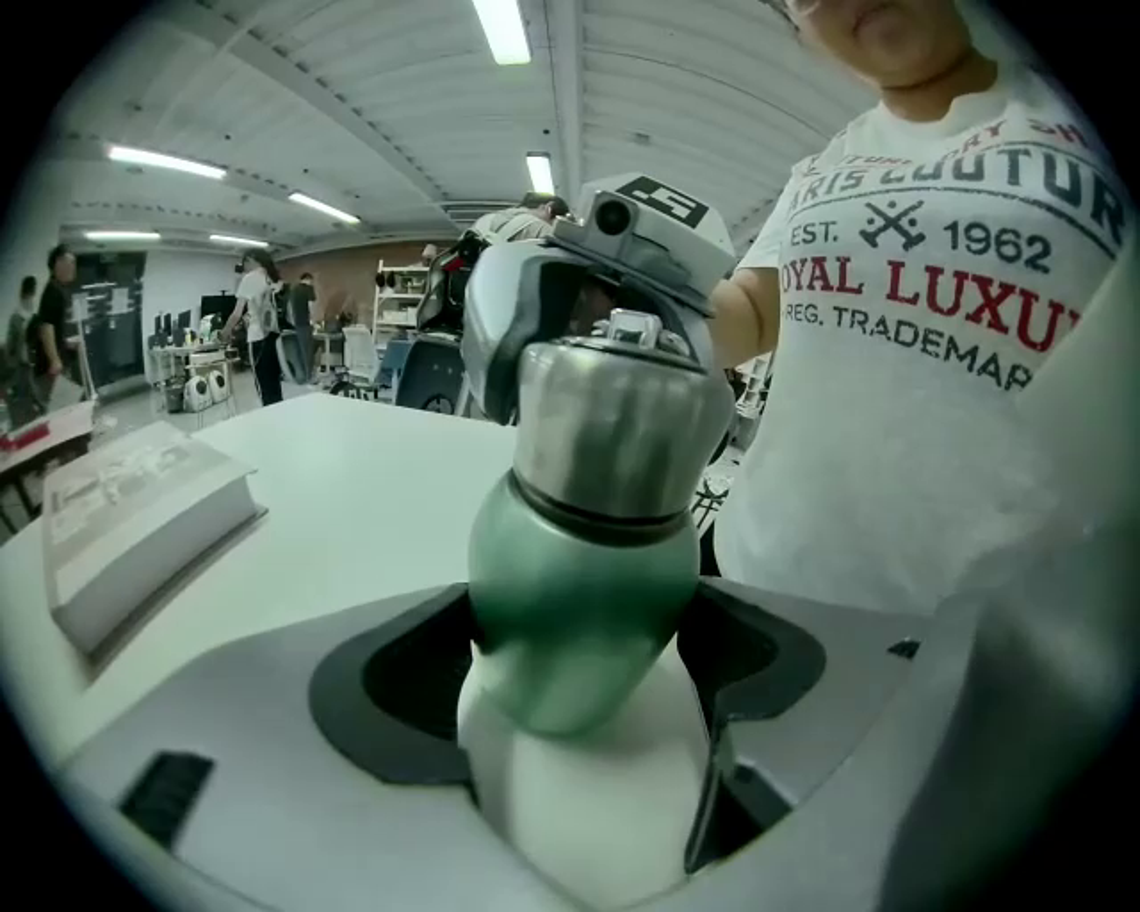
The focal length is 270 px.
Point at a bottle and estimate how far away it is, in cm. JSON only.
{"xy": [583, 558], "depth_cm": 7.2}
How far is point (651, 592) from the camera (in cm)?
7.6
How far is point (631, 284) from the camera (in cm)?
11.5
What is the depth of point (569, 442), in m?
0.07
